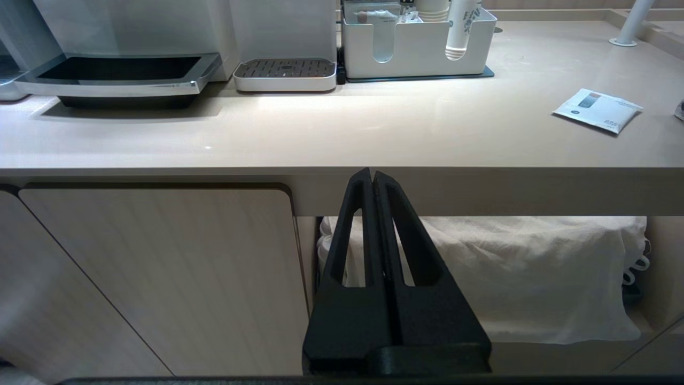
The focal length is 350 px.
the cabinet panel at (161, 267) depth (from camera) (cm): 62.2
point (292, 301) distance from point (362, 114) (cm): 38.8
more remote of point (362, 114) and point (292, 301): point (292, 301)
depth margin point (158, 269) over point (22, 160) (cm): 13.2
